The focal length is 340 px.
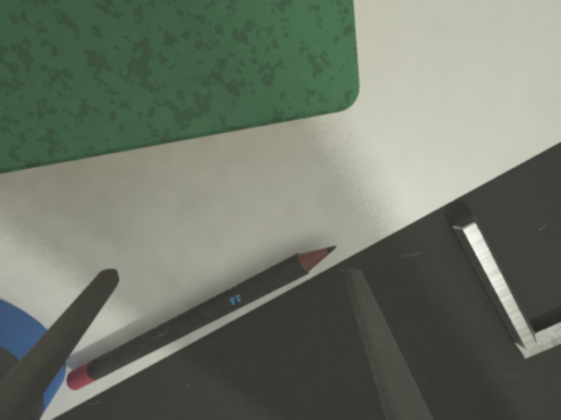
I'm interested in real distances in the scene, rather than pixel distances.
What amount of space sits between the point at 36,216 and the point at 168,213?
4.3 cm

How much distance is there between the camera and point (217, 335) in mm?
136

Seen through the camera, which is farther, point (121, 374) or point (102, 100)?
point (121, 374)

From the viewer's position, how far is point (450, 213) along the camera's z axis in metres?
0.114

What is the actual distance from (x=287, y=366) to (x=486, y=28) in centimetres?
13.6

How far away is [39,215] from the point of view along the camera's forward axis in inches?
4.35

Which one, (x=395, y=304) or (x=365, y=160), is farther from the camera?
(x=395, y=304)

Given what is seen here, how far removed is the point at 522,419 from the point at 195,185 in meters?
0.187

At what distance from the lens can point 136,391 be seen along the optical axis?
0.150m

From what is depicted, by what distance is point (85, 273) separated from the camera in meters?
0.121

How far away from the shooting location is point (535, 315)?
13.4 centimetres

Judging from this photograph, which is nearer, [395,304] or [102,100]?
[102,100]

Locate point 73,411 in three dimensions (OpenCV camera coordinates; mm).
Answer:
(-94, 92, 155)

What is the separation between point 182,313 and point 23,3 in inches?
4.00

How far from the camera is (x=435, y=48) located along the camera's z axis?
91mm

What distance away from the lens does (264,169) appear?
0.105 m

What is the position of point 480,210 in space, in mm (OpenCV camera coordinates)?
(67, 0, 113)

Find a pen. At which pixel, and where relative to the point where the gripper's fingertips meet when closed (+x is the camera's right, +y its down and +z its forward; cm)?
(198, 317), offset (-1.4, 1.7, 1.1)
